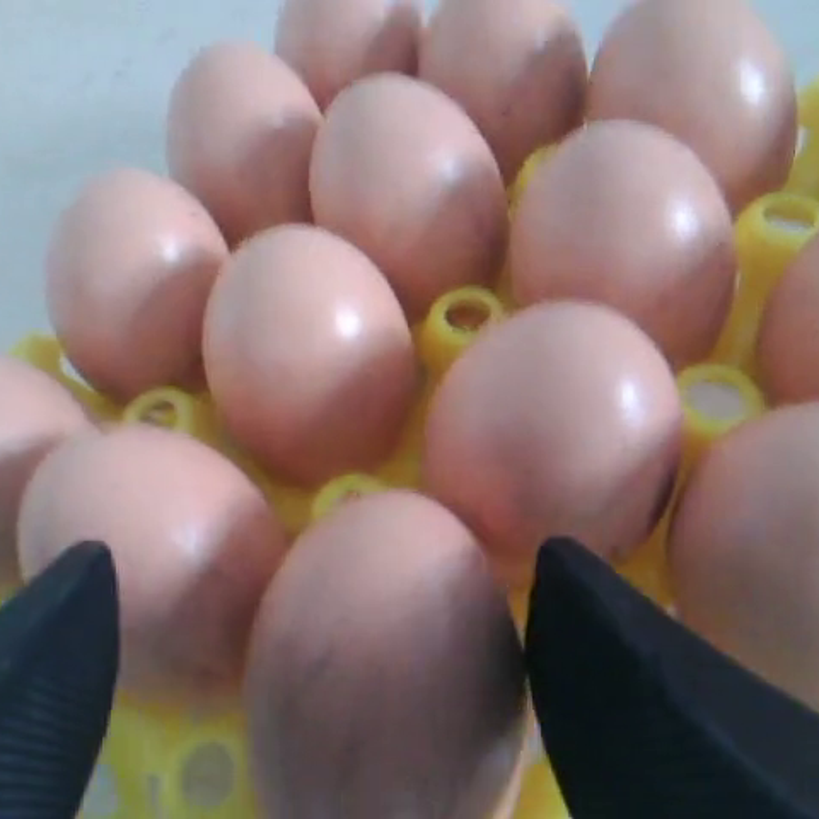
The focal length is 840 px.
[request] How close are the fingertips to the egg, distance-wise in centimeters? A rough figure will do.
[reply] 2 centimeters
